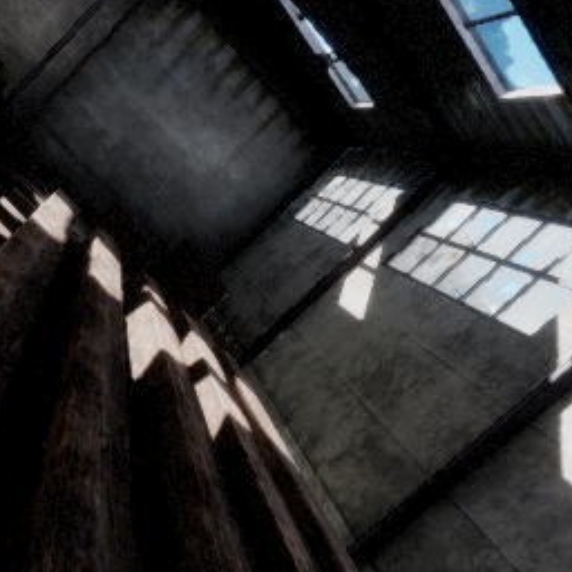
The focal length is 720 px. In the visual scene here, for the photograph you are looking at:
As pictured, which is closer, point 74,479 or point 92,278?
point 74,479

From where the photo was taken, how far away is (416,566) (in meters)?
8.95

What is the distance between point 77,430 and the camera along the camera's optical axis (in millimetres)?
1868

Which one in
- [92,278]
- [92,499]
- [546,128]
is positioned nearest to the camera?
[92,499]

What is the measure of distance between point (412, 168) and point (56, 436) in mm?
18140

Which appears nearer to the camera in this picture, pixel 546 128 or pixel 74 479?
pixel 74 479

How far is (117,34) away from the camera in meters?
22.3

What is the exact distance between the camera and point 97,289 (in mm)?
3663

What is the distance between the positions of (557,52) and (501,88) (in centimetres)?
227

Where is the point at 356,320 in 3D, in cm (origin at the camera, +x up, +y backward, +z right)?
(-74, -1498, 129)

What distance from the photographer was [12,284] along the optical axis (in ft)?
7.93

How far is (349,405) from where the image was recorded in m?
12.7

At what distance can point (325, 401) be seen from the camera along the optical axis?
13372 millimetres

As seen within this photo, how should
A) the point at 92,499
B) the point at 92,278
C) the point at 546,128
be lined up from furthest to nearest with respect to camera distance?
the point at 546,128 → the point at 92,278 → the point at 92,499

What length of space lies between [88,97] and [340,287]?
11267 millimetres

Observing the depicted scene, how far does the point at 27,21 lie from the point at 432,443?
718 inches

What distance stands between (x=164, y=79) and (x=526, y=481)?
59.0ft

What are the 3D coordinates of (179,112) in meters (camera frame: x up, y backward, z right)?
(5.60, -23.35, -3.59)

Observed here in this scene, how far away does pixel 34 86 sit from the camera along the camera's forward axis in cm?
2201

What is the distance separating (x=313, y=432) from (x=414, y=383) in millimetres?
2036

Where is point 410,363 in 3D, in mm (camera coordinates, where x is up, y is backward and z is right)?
(-1317, -12476, 1946)

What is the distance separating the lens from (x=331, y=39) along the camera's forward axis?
16.0 m
